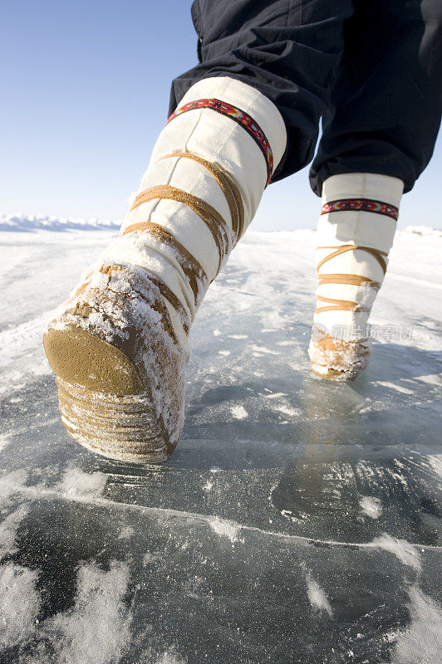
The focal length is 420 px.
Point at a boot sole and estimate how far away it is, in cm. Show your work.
Position in the image: (105, 398)
Edges: (53, 330), (153, 461)
Apparent span = √((153 - 53)² + (461 - 330)²) = 165 px
Physical span ≈ 14.5 cm
Distance = focal length × physical span / apparent span = 420 × 14.5 / 165 = 36.9 cm
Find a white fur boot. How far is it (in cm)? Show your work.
Position in the image: (163, 273)
Edges: (86, 446), (243, 84)
Apparent span = √((243 - 86)² + (446 - 84)²) = 395 px
Physical span ≈ 37.1 cm
Distance = focal length × physical span / apparent span = 420 × 37.1 / 395 = 39.4 cm
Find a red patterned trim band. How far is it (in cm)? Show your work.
Position in the image: (238, 119)
Edges: (195, 100), (272, 153)
Apparent span = √((272 - 195)² + (153 - 100)²) = 93 px
Physical span ≈ 9.7 cm
Distance = focal length × physical span / apparent span = 420 × 9.7 / 93 = 43.8 cm
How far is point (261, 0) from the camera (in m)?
0.463
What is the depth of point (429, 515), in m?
0.413
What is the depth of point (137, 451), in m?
0.402
